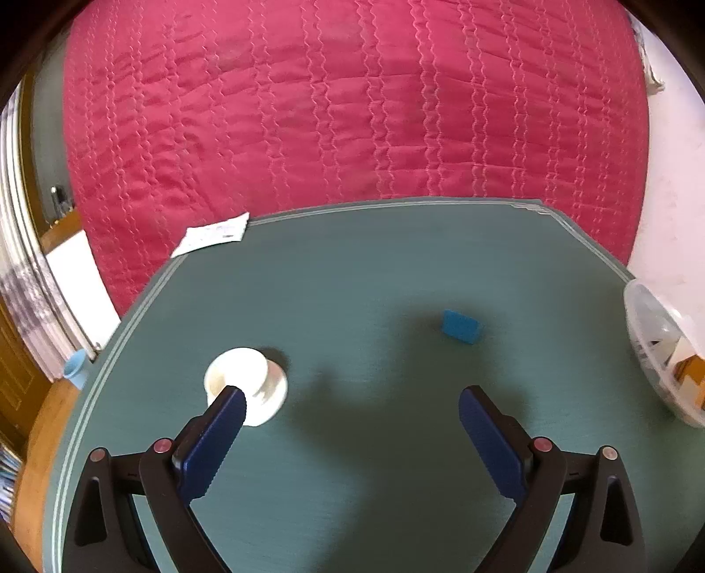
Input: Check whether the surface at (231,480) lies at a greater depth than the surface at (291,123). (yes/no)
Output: no
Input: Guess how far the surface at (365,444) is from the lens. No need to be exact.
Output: The range from the camera to the surface at (365,444) is 155 millimetres.
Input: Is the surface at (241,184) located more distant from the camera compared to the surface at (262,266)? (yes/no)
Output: yes
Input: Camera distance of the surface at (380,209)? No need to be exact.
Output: The distance from the camera to the surface at (380,209) is 447 millimetres.
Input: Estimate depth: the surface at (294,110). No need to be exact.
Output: The estimated depth of the surface at (294,110) from the camera is 387 millimetres.
